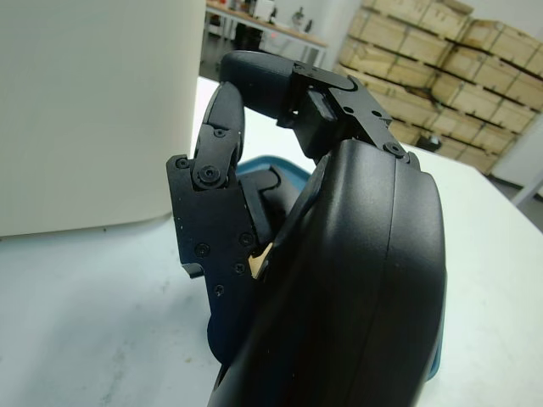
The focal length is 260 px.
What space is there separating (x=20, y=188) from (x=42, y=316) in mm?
73

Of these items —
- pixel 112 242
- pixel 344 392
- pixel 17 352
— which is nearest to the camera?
pixel 344 392

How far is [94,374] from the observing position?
12.7 cm

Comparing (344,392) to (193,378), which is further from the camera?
(193,378)

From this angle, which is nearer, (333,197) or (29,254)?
(333,197)

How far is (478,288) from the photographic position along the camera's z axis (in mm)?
280

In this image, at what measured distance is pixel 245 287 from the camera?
6.9 centimetres

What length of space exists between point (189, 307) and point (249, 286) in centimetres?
11.8

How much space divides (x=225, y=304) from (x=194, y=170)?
39mm

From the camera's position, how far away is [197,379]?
14.0cm

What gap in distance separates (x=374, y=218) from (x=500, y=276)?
1.237 feet

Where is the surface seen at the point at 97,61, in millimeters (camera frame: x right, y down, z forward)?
(-84, -70, 127)

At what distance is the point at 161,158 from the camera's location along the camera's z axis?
0.578 feet

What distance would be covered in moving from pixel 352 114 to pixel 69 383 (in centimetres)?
17.7

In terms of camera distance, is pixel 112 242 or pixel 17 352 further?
pixel 112 242

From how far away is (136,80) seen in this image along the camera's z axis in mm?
140

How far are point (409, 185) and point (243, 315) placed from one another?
56mm

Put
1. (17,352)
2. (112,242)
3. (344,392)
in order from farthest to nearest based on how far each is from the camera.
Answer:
1. (112,242)
2. (17,352)
3. (344,392)

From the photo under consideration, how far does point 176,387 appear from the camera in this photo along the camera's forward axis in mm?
134

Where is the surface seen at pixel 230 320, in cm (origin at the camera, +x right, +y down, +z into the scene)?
(-0.9, 3.2, 6.8)

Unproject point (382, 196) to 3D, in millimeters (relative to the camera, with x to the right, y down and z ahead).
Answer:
(29, -1, 63)

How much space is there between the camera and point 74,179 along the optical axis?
156mm

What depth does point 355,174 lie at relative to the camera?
65mm
